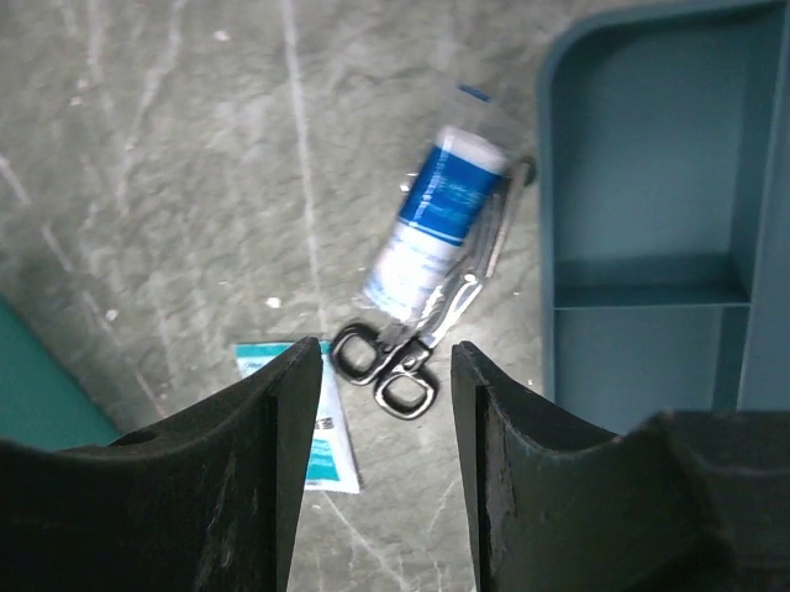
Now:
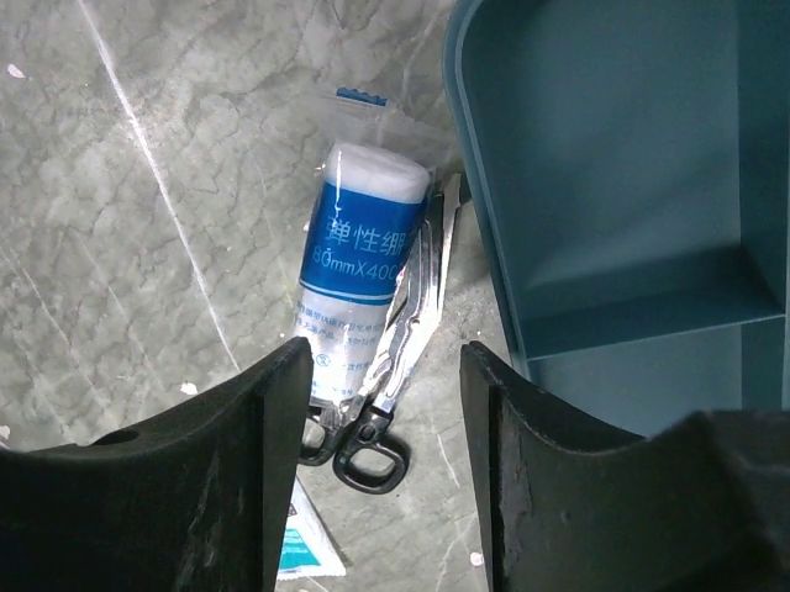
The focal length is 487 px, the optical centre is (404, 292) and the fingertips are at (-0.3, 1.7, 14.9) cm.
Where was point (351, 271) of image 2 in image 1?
[439, 213]
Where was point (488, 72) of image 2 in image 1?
[564, 92]
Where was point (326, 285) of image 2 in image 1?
[418, 221]
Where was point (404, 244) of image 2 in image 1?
[480, 203]
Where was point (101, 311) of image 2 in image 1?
[224, 226]
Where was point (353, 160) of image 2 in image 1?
[458, 134]
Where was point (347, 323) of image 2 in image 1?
[426, 253]
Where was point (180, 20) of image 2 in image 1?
[350, 20]
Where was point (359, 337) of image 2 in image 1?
[432, 266]
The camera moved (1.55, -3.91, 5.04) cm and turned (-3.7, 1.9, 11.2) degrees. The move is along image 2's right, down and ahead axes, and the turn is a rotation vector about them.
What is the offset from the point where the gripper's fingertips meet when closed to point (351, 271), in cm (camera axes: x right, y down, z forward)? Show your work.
In image 1: (439, 213)
Lens distortion: small
With the camera's turn undone = (439, 213) rotated by (3.7, -1.9, -11.2) degrees = (404, 177)
Parallax in y = 177 - 271 = -94 px
Pixels from centre = 177 - 292 = -115 px
Depth = (focal length × move down - pixels from centre × move ahead) / parallax = (487 × (-3.91) - (-115) × 5.04) / (-94) = (-1904.17 - (-579.6)) / (-94) = -1324.57 / (-94) = 14.1 cm
Right of the camera = (x - centre x) × depth / focal length = (351 - 404) × 14.1 / 487 = -1.5 cm
Down from the camera = (y - centre y) × depth / focal length = (271 - 292) × 14.1 / 487 = -0.6 cm
From the fingertips = (right, down, depth) - fingertips = (-1.5, -0.6, 14.1) - (-0.3, 1.7, 14.9) = (-1.2, -2.3, -0.8) cm
Between the fingers? no
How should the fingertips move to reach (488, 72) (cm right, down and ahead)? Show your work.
In image 1: (564, 92)
Lens distortion: small
With the camera's turn undone = (564, 92) rotated by (3.7, -1.9, -11.2) degrees = (505, 30)
Parallax in y = 30 - 72 = -42 px
Pixels from centre = 30 - 292 = -262 px
Depth = (focal length × move down - pixels from centre × move ahead) / parallax = (487 × (-3.91) - (-262) × 5.04) / (-42) = (-1904.17 - (-1320.48)) / (-42) = -583.69 / (-42) = 13.9 cm
Right of the camera = (x - centre x) × depth / focal length = (488 - 404) × 13.9 / 487 = 2.4 cm
Down from the camera = (y - centre y) × depth / focal length = (72 - 292) × 13.9 / 487 = -6.3 cm
From the fingertips = (right, down, depth) - fingertips = (2.4, -6.3, 13.9) - (-0.3, 1.7, 14.9) = (2.7, -8.0, -1.0) cm
Between the fingers? no
